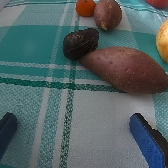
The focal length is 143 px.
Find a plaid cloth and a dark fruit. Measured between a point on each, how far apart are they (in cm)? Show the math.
Plaid cloth: at (32, 43), depth: about 17.0 cm
Dark fruit: at (80, 43), depth: about 13.5 cm
Offset in the image plane: about 5.8 cm
Depth offset = 17.0 - 13.5 = 3.5 cm
Distance = sqrt(offset in the image plane^2 + depth offset^2) = sqrt(5.8^2 + 3.5^2) = 6.8 cm
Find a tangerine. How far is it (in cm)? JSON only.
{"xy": [85, 7], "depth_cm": 19.4}
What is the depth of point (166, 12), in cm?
23.8
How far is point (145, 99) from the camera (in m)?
0.120
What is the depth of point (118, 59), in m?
0.111
